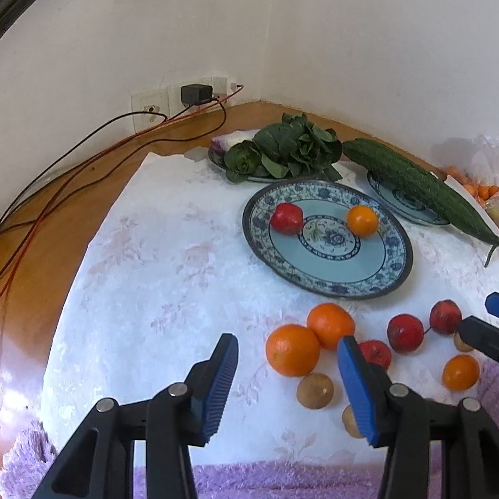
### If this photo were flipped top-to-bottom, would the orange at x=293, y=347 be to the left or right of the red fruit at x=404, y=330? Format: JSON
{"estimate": "left"}

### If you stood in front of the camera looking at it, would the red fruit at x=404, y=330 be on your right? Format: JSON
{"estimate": "no"}

